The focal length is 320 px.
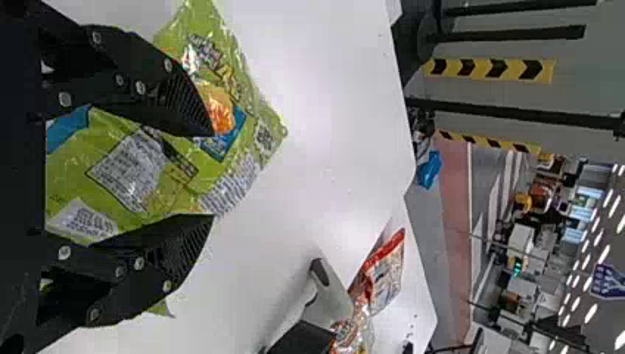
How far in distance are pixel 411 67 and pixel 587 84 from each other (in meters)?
0.990

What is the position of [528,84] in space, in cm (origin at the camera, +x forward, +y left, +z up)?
(198.0, -134.8, 56.8)

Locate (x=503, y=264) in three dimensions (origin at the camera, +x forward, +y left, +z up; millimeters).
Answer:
(8443, -5073, -2377)

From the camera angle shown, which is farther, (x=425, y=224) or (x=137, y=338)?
(x=425, y=224)

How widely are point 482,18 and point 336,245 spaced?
272.2 cm

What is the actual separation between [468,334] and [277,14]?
9.340 meters

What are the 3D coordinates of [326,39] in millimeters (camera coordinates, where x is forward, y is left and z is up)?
(401, -17, 172)

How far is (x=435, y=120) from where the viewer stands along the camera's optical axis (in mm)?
2629

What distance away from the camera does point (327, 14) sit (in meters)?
0.391

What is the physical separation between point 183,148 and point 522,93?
232.7 cm

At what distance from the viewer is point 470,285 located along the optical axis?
6.376 meters

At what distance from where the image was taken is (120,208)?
0.836ft

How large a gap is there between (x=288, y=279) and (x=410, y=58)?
6.800 feet

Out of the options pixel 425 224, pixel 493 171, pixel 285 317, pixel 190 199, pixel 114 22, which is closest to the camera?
pixel 114 22

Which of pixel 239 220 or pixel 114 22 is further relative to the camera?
pixel 239 220

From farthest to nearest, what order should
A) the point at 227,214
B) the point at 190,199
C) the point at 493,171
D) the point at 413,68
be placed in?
the point at 493,171
the point at 413,68
the point at 227,214
the point at 190,199

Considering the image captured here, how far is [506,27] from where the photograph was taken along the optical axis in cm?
235.3

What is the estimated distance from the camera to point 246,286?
40.0 cm

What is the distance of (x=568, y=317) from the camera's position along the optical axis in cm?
733.8

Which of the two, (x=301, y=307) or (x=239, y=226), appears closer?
(x=239, y=226)

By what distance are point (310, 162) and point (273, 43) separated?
0.161 meters

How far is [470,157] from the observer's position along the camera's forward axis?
4.012m

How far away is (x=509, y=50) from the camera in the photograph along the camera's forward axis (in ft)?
6.948
